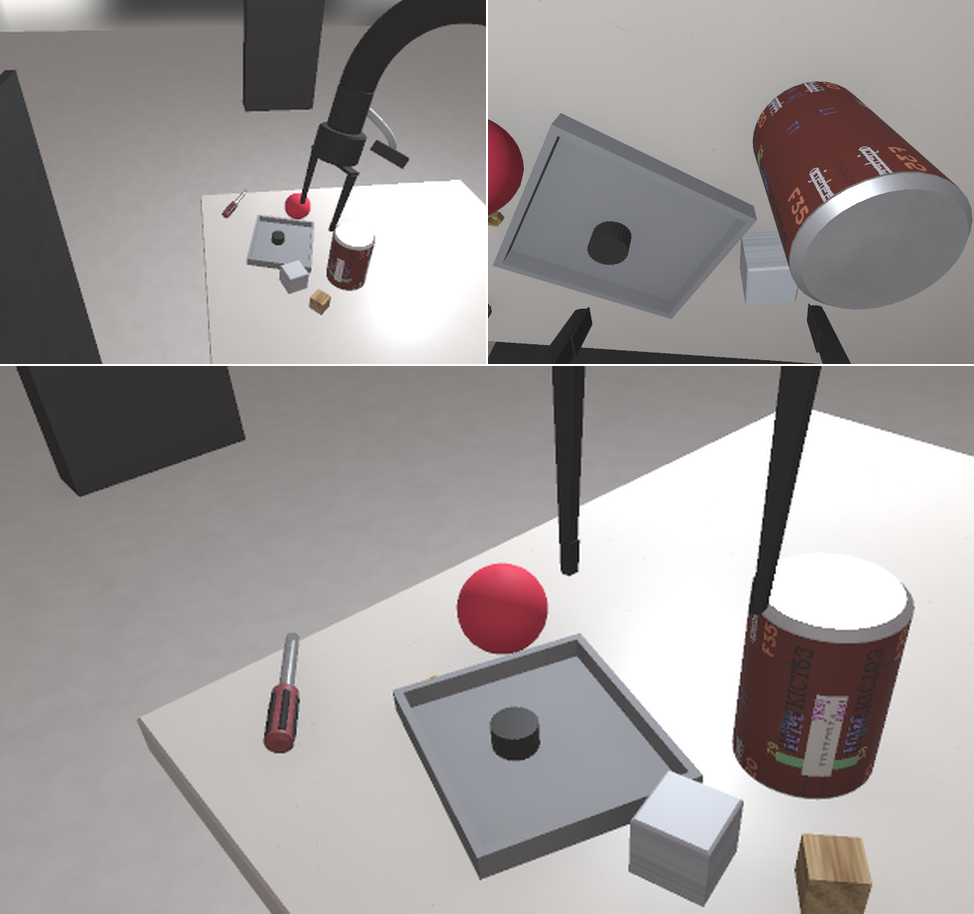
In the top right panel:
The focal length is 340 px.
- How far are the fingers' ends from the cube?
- 94 mm.
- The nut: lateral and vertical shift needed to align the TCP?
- Left by 150 mm, up by 1 mm.
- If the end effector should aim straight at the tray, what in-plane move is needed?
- Left by 55 mm, up by 15 mm.
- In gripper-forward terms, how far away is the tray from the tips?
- 97 mm.
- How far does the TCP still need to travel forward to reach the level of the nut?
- 93 mm.
